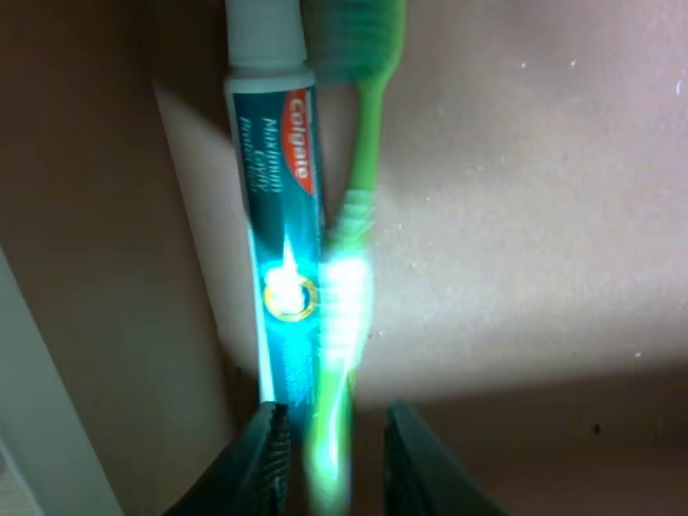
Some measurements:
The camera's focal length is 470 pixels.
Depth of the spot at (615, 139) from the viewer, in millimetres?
about 136 mm
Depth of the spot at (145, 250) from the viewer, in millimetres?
about 95 mm
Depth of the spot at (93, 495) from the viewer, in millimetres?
about 65 mm
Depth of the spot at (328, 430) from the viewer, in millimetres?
about 134 mm
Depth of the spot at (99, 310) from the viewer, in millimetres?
about 71 mm
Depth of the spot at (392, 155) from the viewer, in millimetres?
about 131 mm
